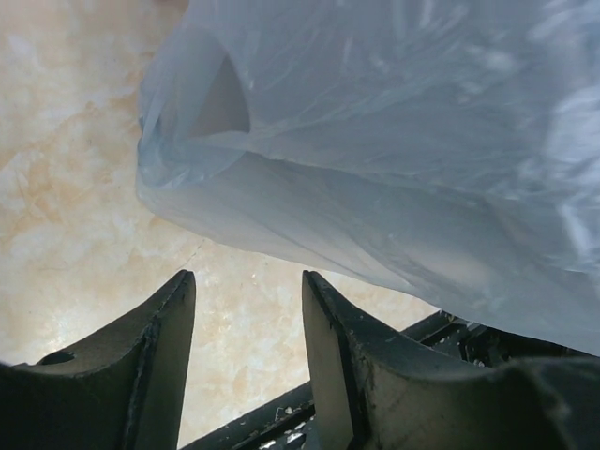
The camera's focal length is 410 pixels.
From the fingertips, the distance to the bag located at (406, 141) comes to 8 centimeters.
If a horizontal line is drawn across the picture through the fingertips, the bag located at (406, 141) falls above it.
